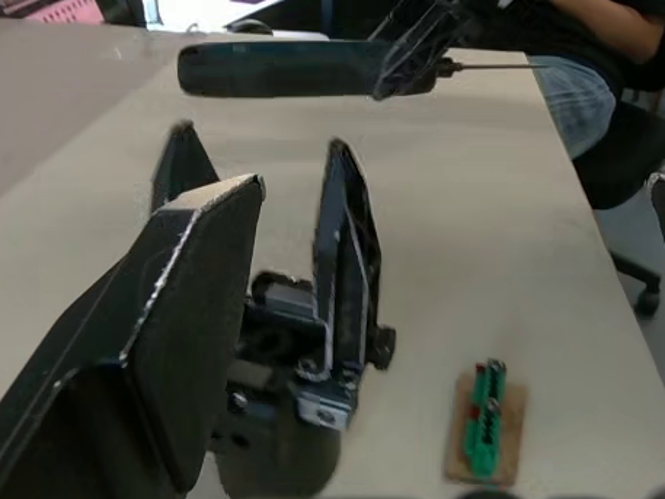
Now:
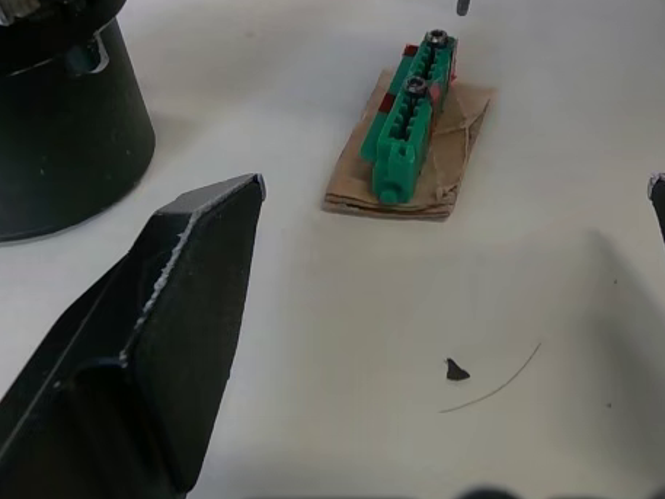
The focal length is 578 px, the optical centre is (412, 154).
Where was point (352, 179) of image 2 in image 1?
[458, 462]
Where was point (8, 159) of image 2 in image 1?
[302, 474]
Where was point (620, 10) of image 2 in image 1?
[598, 309]
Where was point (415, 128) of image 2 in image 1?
[495, 435]
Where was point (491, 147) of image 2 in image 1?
[530, 431]
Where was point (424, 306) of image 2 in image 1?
out of view
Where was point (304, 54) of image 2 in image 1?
[409, 361]
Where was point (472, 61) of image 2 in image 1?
[510, 361]
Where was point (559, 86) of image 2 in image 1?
[565, 378]
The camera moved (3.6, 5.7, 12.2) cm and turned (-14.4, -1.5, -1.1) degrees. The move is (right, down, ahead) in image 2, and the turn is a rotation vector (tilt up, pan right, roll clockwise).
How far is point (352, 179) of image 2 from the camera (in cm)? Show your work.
In image 1: (458, 462)
Lens distortion: small
Without the rotation = (458, 462) rotated by (14.4, 1.5, 1.1) degrees = (464, 296)
Shift in y = 296 - 179 = 117 px
Pixels from centre = 296 - 154 = 142 px
Depth = (focal length * move down - pixels from centre * move ahead) / shift = (578 * 5.7 - 142 * 12.2) / 117 = (3294.6 - 1732.4) / 117 = 1562.2 / 117 = 13.4 cm
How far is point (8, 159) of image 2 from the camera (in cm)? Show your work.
In image 1: (302, 474)
Lens distortion: small
Without the rotation = (302, 474) rotated by (14.4, 1.5, 1.1) degrees = (323, 302)
Shift in x = 323 - 8 = 315 px
Pixels from centre = 323 - 412 = -89 px
Depth = (focal length * move right - pixels from centre * move ahead) / shift = (578 * 3.6 - (-89) * 12.2) / 315 = (2080.8 - (-1085.8)) / 315 = 3166.6 / 315 = 10.1 cm
